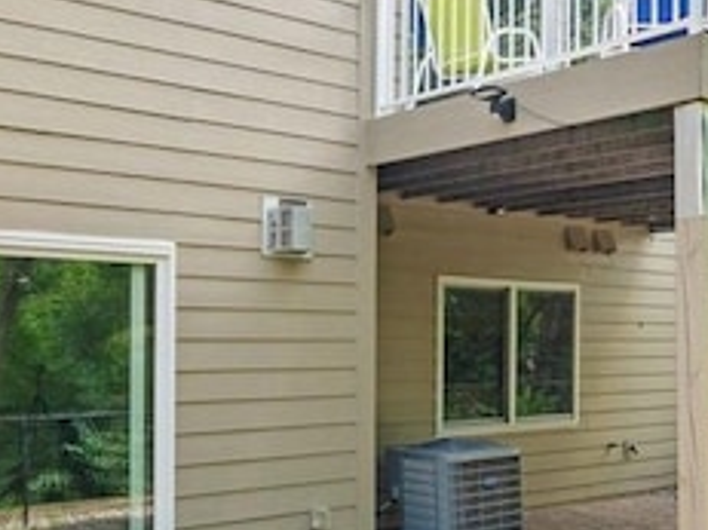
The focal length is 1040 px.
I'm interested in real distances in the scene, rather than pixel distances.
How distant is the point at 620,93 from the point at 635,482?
6.19m

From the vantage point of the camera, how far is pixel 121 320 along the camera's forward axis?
5358 millimetres

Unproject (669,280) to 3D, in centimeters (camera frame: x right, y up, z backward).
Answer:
(319, -14, -1051)

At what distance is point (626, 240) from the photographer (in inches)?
394

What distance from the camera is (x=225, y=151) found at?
570 cm

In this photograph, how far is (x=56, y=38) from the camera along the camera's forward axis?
16.5 ft

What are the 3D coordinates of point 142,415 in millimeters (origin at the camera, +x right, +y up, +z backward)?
(-1073, -748, -5444)

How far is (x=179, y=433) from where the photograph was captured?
5.54 meters

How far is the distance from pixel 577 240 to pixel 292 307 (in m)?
4.24

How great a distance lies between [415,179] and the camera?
6.98m

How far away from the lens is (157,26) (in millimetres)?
5394

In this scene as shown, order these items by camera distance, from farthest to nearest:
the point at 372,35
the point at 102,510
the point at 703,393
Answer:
the point at 372,35 > the point at 102,510 > the point at 703,393

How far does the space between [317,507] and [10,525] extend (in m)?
1.78

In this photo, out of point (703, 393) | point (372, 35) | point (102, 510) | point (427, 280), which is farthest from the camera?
point (427, 280)

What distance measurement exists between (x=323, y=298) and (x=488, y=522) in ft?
7.13

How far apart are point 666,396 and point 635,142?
17.8 feet

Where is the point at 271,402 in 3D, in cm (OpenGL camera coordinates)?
(-46, -75, -595)

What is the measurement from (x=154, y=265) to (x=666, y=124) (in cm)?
271

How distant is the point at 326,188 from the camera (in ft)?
20.3

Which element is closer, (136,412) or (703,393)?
(703,393)

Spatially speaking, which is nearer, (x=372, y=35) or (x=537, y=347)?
(x=372, y=35)

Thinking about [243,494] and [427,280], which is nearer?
[243,494]

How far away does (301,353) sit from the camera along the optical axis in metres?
6.08
